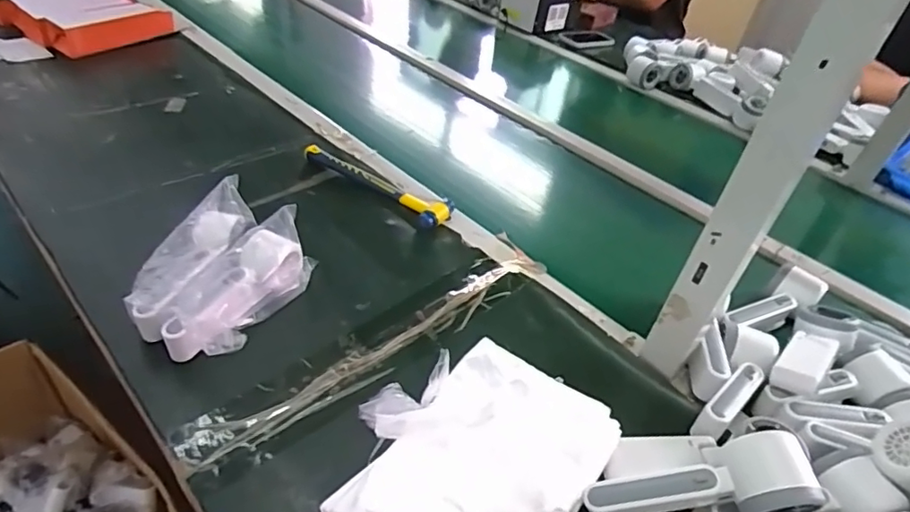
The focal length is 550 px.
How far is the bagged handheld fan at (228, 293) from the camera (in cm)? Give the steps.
Edges: (169, 355), (298, 236)
True size parallel to the image plane ≈ 18.4 cm
Size in the image = √((298 - 169)² + (355 - 236)²) = 176 px
Depth = focal length × true size / size in the image = 550 × 18.4 / 176 = 57.5 cm
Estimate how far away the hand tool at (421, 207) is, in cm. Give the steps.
Edges: (305, 155), (451, 216)
True size parallel to the image plane ≈ 22.6 cm
Size in the image = √((451 - 305)² + (216 - 155)²) = 158 px
Depth = focal length × true size / size in the image = 550 × 22.6 / 158 = 78.7 cm
